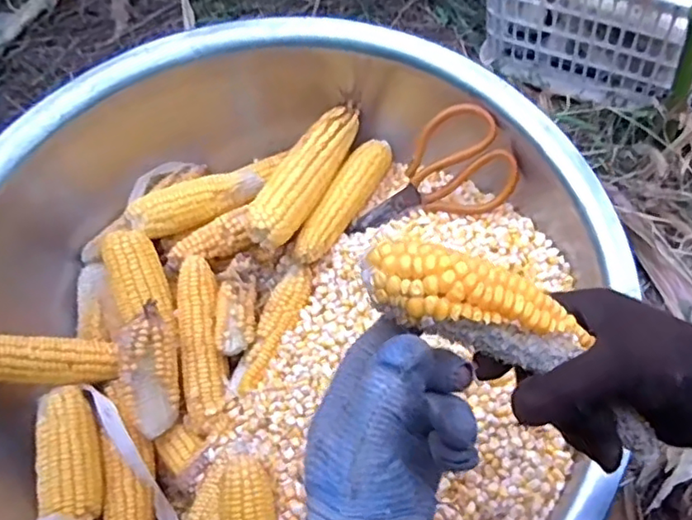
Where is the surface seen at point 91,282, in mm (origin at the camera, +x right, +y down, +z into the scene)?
(-274, 28, 715)

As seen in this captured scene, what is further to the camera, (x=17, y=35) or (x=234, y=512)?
(x=17, y=35)

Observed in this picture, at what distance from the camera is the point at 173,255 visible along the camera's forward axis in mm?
697

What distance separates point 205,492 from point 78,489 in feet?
0.405

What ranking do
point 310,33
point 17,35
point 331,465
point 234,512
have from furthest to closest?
point 17,35
point 310,33
point 234,512
point 331,465

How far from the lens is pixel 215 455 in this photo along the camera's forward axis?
57.8 cm

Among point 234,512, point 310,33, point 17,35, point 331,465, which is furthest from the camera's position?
point 17,35

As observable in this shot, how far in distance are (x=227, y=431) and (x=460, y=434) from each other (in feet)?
1.227

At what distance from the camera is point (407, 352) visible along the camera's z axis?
0.831ft

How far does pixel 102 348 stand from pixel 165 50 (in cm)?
31.8

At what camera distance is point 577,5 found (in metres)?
0.735

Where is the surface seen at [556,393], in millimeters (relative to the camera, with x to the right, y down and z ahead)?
(94, 60, 256)

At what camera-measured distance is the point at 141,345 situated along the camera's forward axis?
1.998 ft

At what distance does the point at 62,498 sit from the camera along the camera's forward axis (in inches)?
22.77

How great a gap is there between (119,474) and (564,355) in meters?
0.494

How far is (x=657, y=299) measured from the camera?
0.692 meters

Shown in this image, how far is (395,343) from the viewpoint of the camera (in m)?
0.259

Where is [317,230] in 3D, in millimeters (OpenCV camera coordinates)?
(-26, -30, 666)

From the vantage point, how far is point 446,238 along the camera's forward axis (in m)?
0.638

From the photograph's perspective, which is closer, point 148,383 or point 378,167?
point 148,383

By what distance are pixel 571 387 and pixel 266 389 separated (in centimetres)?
40.7

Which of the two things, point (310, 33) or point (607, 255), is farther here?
point (310, 33)

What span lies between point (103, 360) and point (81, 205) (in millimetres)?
217
